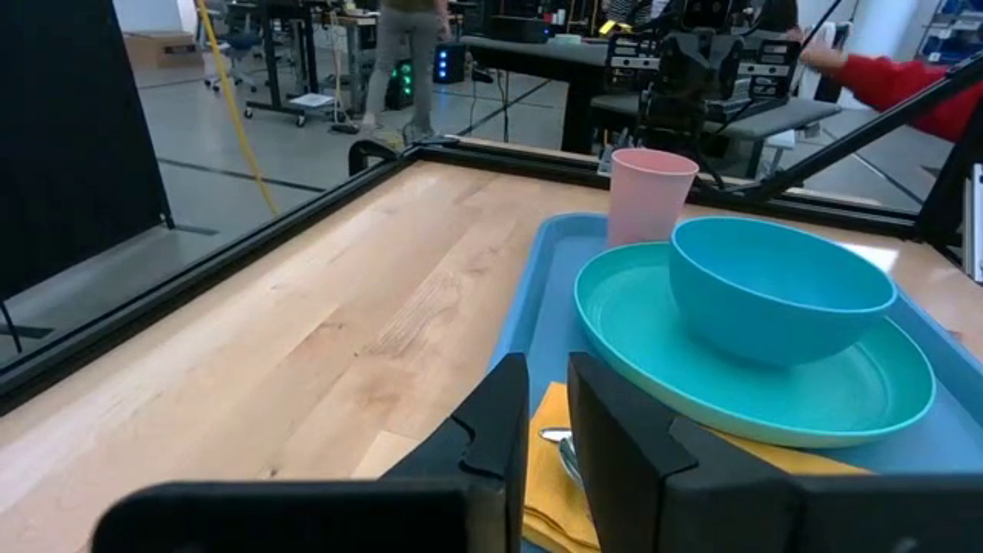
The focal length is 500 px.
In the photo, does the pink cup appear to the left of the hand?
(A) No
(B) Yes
A
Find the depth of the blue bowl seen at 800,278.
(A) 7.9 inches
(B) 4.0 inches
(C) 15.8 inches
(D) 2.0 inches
C
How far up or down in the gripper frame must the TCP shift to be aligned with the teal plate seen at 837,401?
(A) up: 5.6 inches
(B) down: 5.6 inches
B
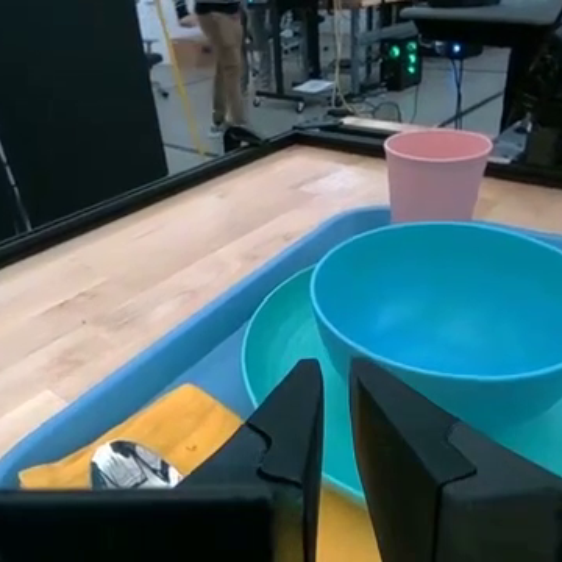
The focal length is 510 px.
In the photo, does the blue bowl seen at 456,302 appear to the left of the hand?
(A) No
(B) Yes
A
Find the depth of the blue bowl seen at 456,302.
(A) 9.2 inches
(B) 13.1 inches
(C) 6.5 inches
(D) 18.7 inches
B
